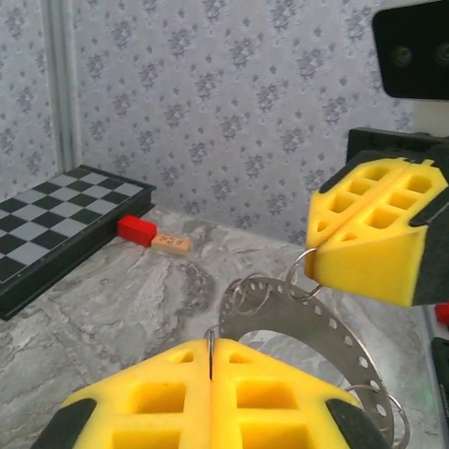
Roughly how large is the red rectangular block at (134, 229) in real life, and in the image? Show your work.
True size ≈ 6.6 cm
Opposite edges: (117, 223), (153, 236)
Apparent size = √((153 − 117)² + (236 − 223)²) = 38 px
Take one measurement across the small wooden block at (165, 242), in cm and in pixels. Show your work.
True size ≈ 6.4 cm
Opposite edges: (152, 240), (190, 247)
Apparent size = √((190 − 152)² + (247 − 240)²) = 39 px
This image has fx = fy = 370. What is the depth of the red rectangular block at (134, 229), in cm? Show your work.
Depth = focal length × true size / apparent size = 370 × 6.6 / 38 = 64.3 cm
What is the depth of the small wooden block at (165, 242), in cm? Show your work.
Depth = focal length × true size / apparent size = 370 × 6.4 / 39 = 60.7 cm
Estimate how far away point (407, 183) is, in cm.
14.9
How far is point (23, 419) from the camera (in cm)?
34.8
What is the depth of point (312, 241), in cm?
14.2
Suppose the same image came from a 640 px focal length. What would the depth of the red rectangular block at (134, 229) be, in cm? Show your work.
Depth = focal length × true size / apparent size = 640 × 6.6 / 38 = 111.2 cm
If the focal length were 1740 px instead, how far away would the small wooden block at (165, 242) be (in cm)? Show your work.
Depth = focal length × true size / apparent size = 1740 × 6.4 / 39 = 285.5 cm
